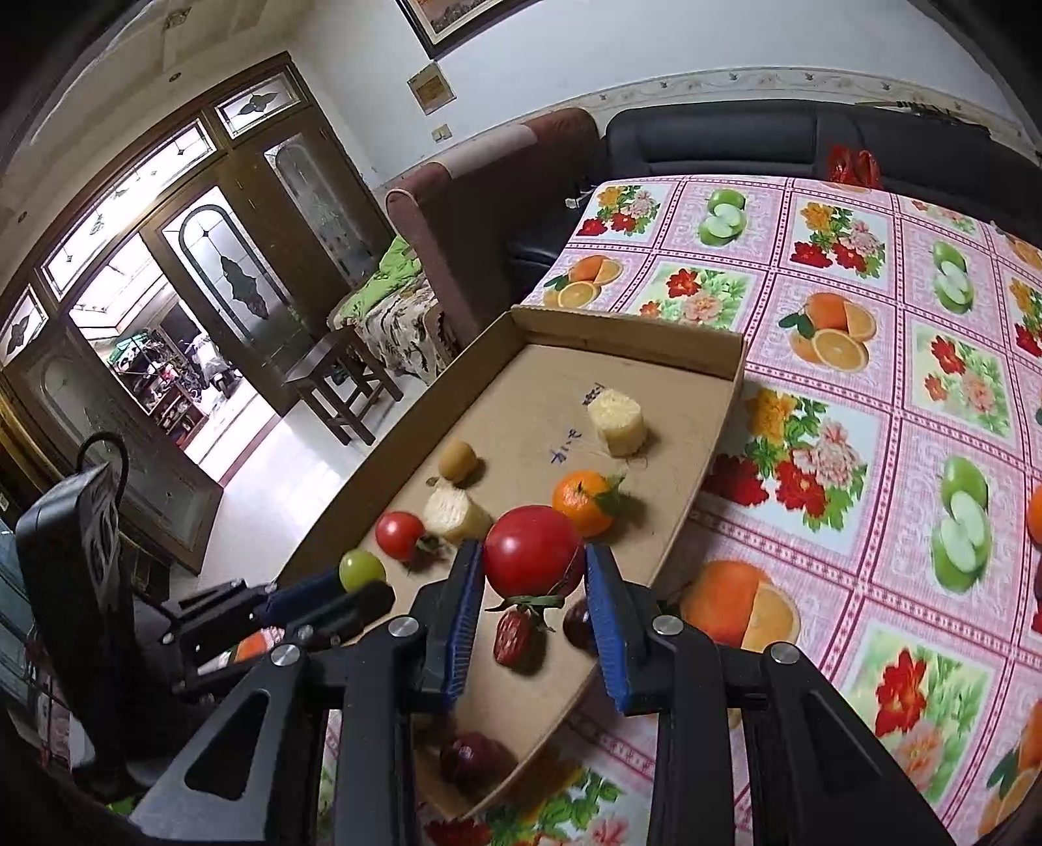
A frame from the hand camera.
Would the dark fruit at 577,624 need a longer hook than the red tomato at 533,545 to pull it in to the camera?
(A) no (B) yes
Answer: B
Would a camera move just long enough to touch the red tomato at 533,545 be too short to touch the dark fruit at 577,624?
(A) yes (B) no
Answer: A
